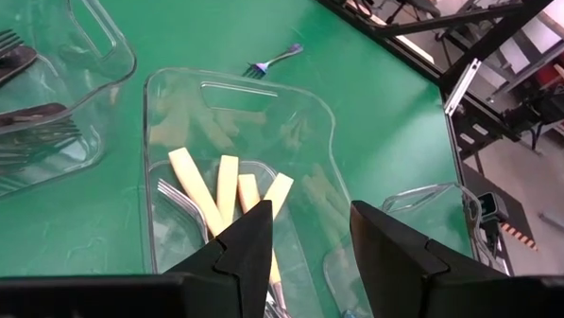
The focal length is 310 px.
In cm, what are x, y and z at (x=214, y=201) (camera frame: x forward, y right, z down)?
(29.1, -6.4, 4.0)

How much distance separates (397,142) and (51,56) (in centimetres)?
49.5

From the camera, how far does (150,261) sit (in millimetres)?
238

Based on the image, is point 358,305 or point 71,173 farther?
point 358,305

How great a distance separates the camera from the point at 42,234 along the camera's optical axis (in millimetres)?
216

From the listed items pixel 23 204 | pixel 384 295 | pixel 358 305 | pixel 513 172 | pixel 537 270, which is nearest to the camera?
pixel 384 295

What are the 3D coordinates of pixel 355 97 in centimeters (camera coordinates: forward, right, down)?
(55.6, 13.4, -11.3)

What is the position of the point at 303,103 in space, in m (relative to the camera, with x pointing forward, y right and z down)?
(0.293, 0.021, -0.053)

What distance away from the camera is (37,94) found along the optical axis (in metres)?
0.27

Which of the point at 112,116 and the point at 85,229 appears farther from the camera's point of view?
the point at 112,116

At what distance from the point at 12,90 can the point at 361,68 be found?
1.836 ft

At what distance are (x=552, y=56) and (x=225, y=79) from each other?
4.43 meters

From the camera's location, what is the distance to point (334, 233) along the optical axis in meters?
0.34

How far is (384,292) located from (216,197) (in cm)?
22.6

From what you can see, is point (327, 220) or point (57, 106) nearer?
point (57, 106)

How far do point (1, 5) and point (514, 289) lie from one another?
439 millimetres

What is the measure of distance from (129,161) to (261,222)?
23.4 centimetres

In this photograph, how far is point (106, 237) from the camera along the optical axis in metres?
0.23

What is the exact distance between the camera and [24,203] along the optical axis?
0.22m

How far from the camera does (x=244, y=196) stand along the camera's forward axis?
0.985 feet

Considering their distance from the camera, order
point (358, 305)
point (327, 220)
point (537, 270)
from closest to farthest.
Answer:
point (358, 305) → point (327, 220) → point (537, 270)

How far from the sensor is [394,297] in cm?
7.3

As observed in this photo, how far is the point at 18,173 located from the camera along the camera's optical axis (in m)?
0.23
